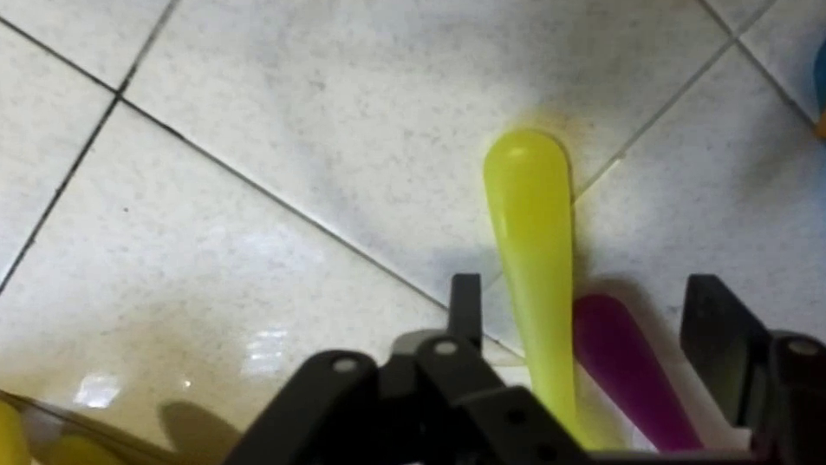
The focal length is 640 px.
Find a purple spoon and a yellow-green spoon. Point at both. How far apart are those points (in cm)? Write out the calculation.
Purple spoon: pixel (625, 367), depth ≈ 19.3 cm
Yellow-green spoon: pixel (529, 237), depth ≈ 17.0 cm
Offset in the image plane ≈ 5.0 cm
Depth offset = 19.3 - 17.0 = 2.3 cm
Distance = √(offset in the image plane² + depth offset²) = √(5.0² + 2.3²) = 5.5 cm
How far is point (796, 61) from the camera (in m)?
0.159
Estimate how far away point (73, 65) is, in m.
0.147
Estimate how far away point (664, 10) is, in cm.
15.0
